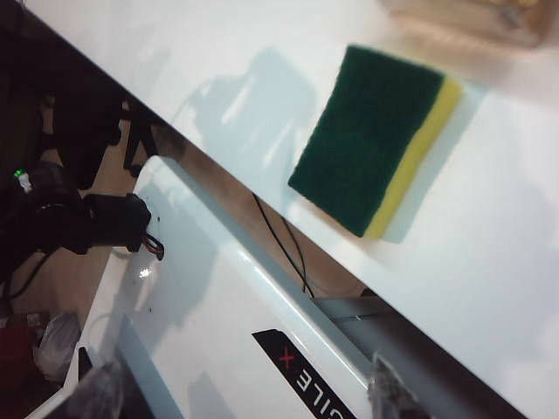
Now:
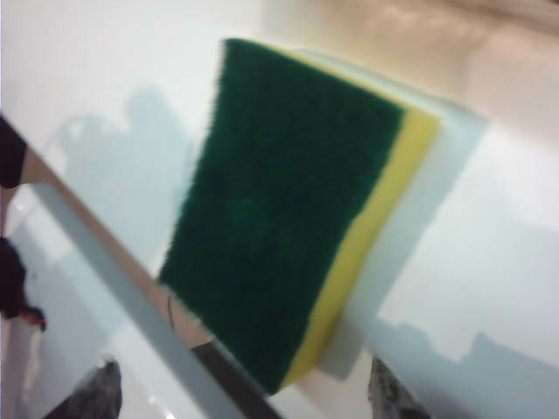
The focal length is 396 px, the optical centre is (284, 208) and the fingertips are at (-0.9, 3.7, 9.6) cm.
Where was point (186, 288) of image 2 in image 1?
[307, 186]
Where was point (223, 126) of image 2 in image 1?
[341, 91]
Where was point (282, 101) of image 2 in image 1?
[378, 75]
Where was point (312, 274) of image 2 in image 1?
[390, 163]
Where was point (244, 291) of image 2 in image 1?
[346, 182]
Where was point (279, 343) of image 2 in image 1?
[367, 204]
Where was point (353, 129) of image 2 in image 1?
[417, 85]
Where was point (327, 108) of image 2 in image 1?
[403, 77]
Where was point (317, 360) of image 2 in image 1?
[383, 232]
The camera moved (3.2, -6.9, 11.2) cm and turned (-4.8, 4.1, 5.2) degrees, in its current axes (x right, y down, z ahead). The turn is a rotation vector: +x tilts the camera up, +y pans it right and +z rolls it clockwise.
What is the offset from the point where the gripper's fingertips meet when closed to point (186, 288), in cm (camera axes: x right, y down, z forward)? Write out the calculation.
Match in image 1: (307, 186)
Lens distortion: small
With the camera's turn undone = (307, 186) rotated by (4.8, -4.1, -5.2) degrees = (275, 152)
Parallax in y = 152 - 288 = -136 px
Pixels from centre = 152 - 208 = -56 px
Depth = (focal length * move down - pixels from centre * move ahead) / parallax = (396 * (-6.9) - (-56) * 11.2) / (-136) = (-2732.4 - (-627.2)) / (-136) = -2105.2 / (-136) = 15.5 cm
Right of the camera = (x - centre x) * depth / focal length = (186 - 284) * 15.5 / 396 = -3.8 cm
Down from the camera = (y - centre y) * depth / focal length = (288 - 208) * 15.5 / 396 = 3.1 cm
Offset = (right, down, depth) - fingertips = (-3.8, 3.1, 15.5) - (-0.9, 3.7, 9.6) = (-2.9, -0.6, 5.9) cm
If I closed now, would that point be between the fingertips? no
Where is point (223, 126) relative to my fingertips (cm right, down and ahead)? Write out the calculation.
Match in image 1: (341, 91)
Lens distortion: small
With the camera's turn undone = (341, 91) rotated by (4.8, -4.1, -5.2) degrees = (301, 51)
Parallax in x = 301 - 223 = 78 px
Pixels from centre = 301 - 284 = 17 px
Depth = (focal length * move right - pixels from centre * move ahead) / parallax = (396 * 3.2 - 17 * 11.2) / 78 = (1267.2 - 190.4) / 78 = 1076.8 / 78 = 13.8 cm
Right of the camera = (x - centre x) * depth / focal length = (223 - 284) * 13.8 / 396 = -2.1 cm
Down from the camera = (y - centre y) * depth / focal length = (126 - 208) * 13.8 / 396 = -2.9 cm
Offset = (right, down, depth) - fingertips = (-2.1, -2.9, 13.8) - (-0.9, 3.7, 9.6) = (-1.2, -6.6, 4.2) cm
If I closed now, would that point be between the fingertips? no
